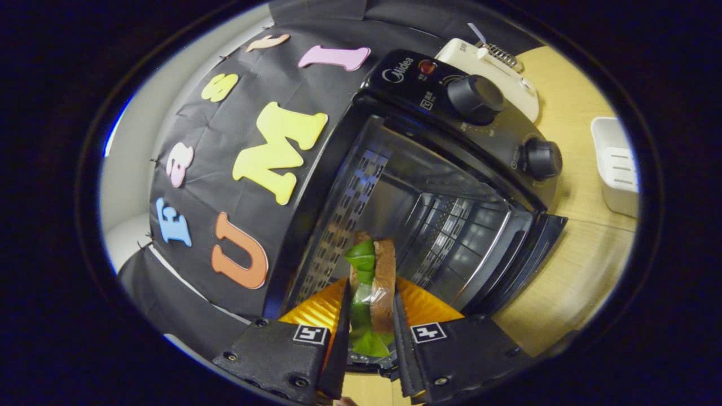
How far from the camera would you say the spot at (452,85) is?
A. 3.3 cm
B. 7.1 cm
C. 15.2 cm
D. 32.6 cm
B
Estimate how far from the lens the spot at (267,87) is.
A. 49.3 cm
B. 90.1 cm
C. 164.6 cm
A
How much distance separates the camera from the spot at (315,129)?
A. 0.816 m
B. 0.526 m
B
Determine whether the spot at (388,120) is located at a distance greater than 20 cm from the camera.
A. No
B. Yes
A
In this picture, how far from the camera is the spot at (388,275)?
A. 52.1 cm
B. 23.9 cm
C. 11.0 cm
C
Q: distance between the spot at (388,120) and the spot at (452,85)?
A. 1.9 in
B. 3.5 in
A
